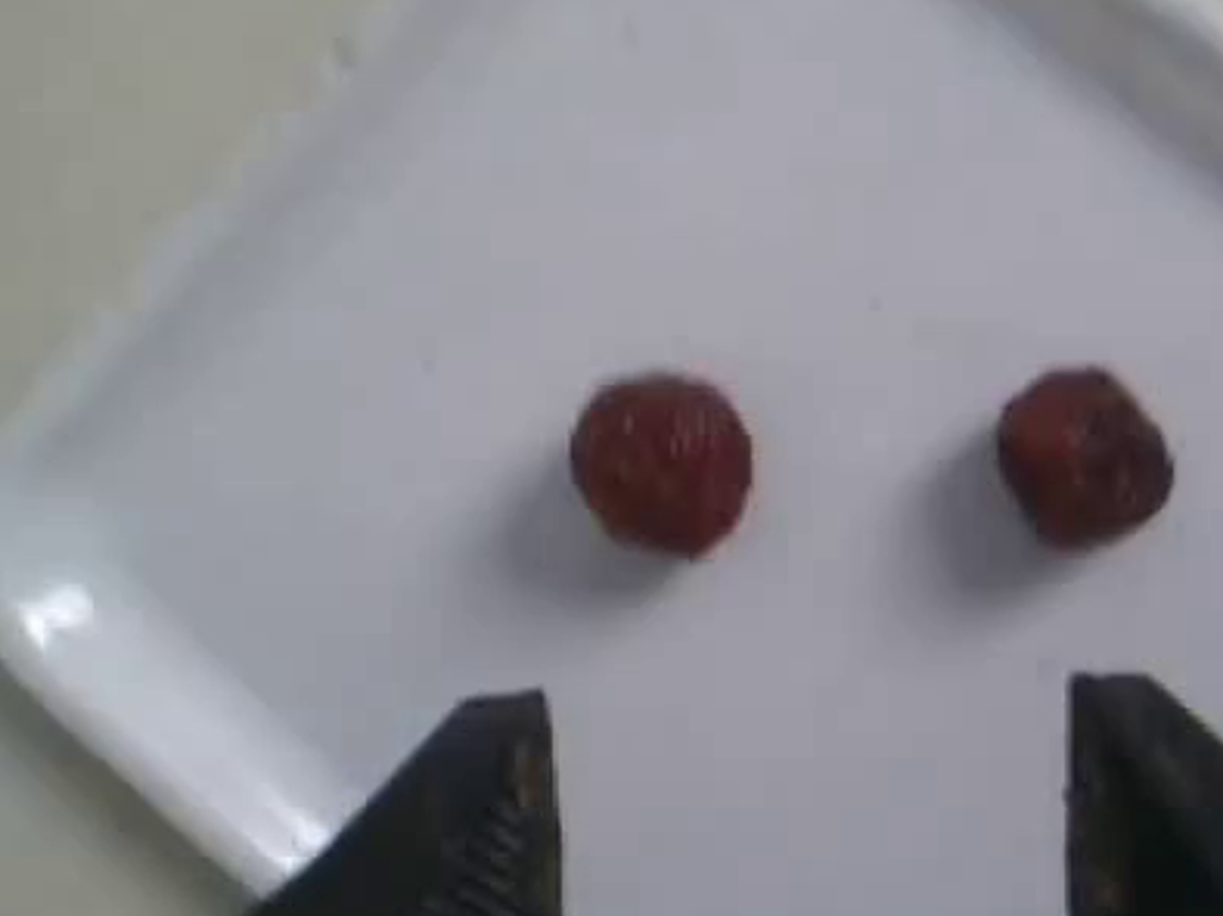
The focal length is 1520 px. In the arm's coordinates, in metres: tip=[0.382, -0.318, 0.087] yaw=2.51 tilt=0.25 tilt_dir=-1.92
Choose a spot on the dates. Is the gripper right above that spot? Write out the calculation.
Dates: at (665, 464)
Spot straight below the gripper: (846, 518)
Offset right in the image ~ -0.024 m
Offset up in the image ~ 0.011 m
Image right, in the arm's axes = (cos(yaw), sin(yaw)) = (cos(2.51), sin(2.51)) = (-0.807, 0.590)
Image up, in the arm's axes = (-sin(yaw), cos(yaw)) = (-0.590, -0.807)
Move = offset right * image right + offset up * image up = -0.024 * (-0.807, 0.590) + 0.011 * (-0.590, -0.807) = (0.013, -0.023) m
New position = tip + move = (0.382, -0.318) + (0.013, -0.023) = (0.395, -0.341) m
Distance to move = sqrt(0.013**2 + (-0.023)**2) = 0.026 m
Lined up (within 0.02 m)? 0.026 >= 0.02, so no
